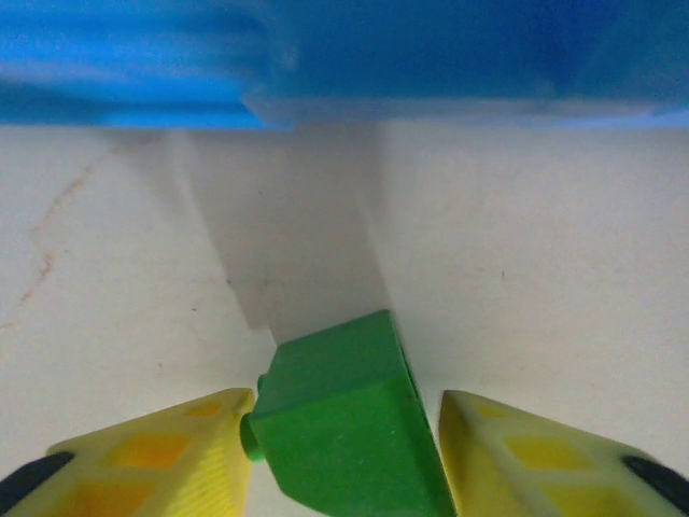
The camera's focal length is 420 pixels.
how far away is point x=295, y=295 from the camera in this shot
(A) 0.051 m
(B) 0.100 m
B
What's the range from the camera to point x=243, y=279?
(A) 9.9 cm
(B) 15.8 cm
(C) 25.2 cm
A
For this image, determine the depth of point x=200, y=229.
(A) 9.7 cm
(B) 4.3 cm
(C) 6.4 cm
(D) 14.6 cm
A
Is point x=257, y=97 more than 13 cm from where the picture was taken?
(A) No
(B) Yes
A
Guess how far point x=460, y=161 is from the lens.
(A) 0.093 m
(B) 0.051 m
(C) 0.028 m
A
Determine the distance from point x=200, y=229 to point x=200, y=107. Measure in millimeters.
27 mm
